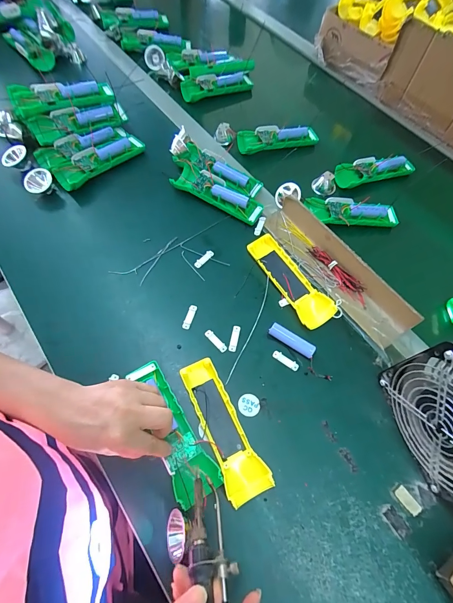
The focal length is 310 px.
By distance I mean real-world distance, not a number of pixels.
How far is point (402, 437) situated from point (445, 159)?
0.634 meters

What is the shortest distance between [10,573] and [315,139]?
2.435 feet

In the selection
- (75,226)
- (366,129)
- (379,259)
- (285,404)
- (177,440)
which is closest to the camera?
(177,440)

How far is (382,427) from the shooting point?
39.5 cm

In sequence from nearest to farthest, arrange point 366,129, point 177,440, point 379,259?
1. point 177,440
2. point 379,259
3. point 366,129

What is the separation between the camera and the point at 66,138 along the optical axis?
1.850 ft

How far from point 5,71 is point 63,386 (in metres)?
0.798

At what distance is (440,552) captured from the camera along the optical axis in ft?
1.107

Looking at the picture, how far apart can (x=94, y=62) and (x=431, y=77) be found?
2.602 ft

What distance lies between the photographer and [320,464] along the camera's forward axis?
371 millimetres

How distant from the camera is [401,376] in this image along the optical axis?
1.203 feet

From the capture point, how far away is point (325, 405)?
0.401 m

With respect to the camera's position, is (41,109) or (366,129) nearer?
(41,109)

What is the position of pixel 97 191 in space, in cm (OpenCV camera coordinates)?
(-23.2, -19.8, 55.7)

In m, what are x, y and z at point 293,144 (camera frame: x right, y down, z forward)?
(0.137, -0.320, 0.633)

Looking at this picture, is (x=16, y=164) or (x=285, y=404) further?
(x=16, y=164)

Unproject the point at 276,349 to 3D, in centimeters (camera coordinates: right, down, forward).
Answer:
(6.9, 6.7, 43.0)

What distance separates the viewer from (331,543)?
336 mm

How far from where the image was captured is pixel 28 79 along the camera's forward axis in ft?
2.172

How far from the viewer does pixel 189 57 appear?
2.435 feet

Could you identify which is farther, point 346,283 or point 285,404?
point 346,283

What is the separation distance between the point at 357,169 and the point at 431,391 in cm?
44.2

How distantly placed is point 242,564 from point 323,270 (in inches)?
15.29
